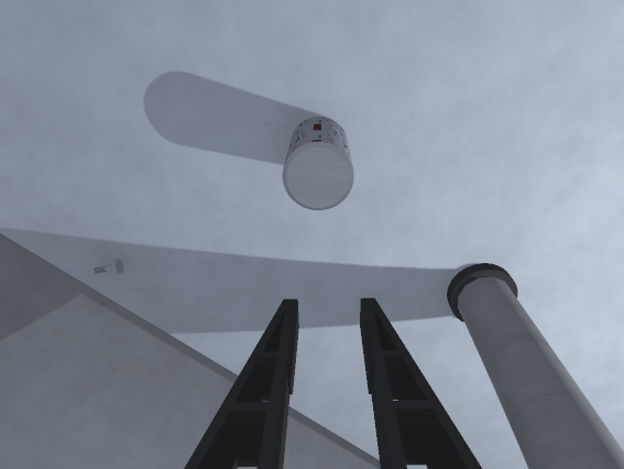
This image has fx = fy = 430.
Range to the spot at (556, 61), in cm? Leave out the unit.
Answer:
45.7
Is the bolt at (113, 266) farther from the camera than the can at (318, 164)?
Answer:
yes
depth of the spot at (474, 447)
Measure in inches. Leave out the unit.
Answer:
28.7
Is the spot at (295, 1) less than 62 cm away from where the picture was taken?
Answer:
yes
